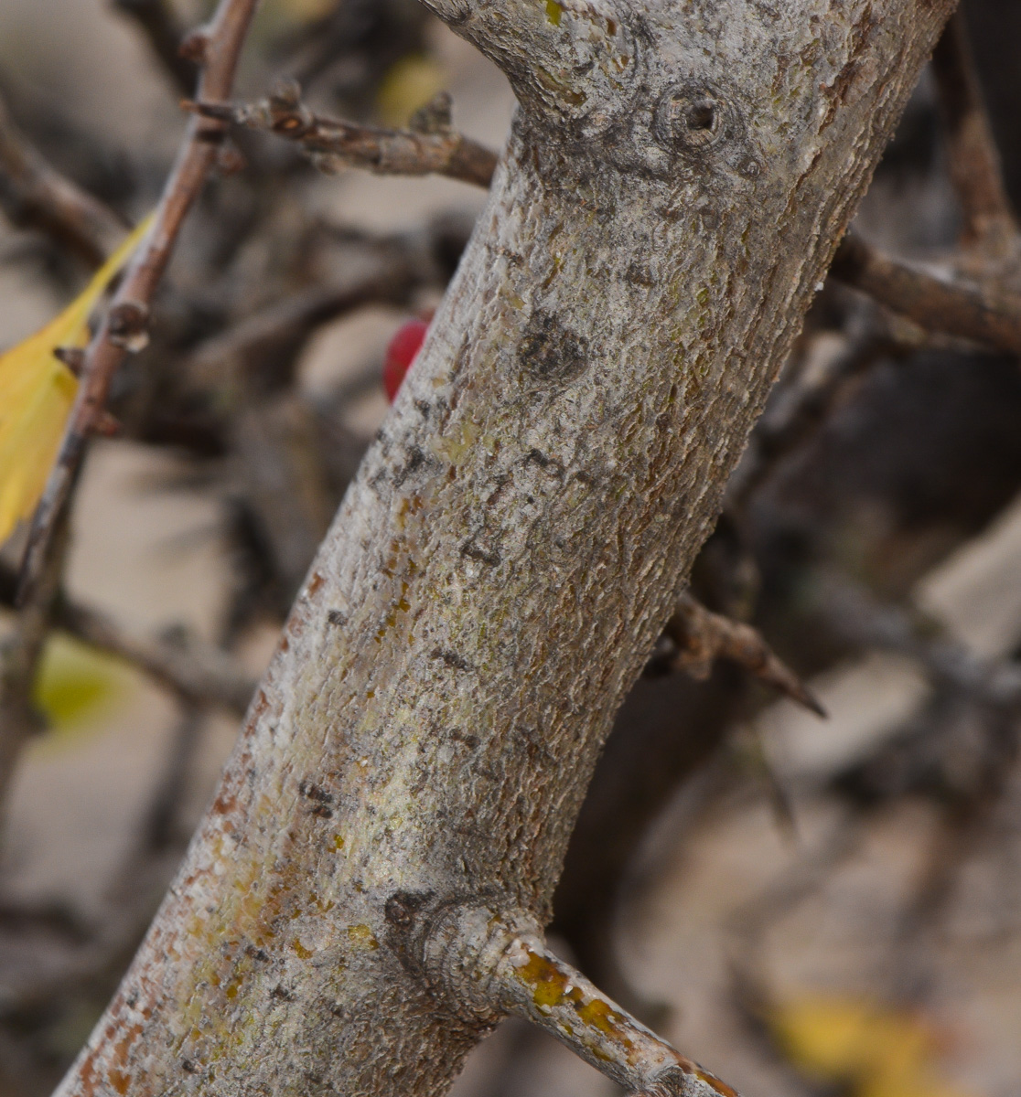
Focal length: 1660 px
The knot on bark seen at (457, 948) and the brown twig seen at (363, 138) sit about 0.070 m from each other.
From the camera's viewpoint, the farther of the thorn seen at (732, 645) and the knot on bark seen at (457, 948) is the thorn.
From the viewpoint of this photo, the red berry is 0.160 m away.
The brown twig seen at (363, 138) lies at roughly 0.147 m from the camera.
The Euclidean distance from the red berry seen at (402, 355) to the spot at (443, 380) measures 0.026 m.
